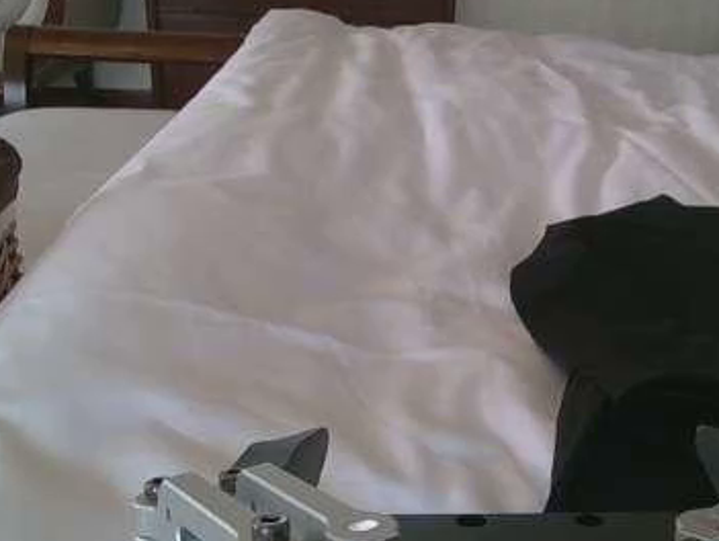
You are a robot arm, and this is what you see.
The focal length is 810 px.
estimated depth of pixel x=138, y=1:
3.26 m
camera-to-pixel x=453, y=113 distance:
0.87 m
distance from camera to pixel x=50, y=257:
0.44 m
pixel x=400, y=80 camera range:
1.03 m
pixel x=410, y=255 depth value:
0.53 m
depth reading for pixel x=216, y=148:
0.66 m
